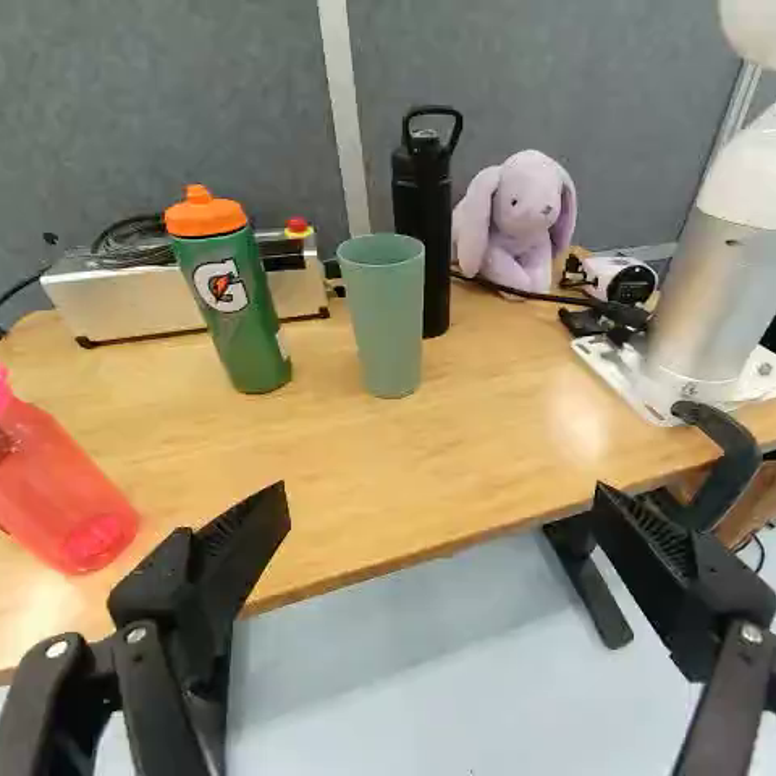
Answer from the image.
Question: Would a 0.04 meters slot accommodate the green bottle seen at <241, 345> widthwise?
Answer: no

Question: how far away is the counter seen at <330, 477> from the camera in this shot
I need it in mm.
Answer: 375

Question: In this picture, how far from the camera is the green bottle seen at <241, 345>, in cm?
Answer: 42.2

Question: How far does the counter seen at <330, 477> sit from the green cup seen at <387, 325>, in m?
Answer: 0.161

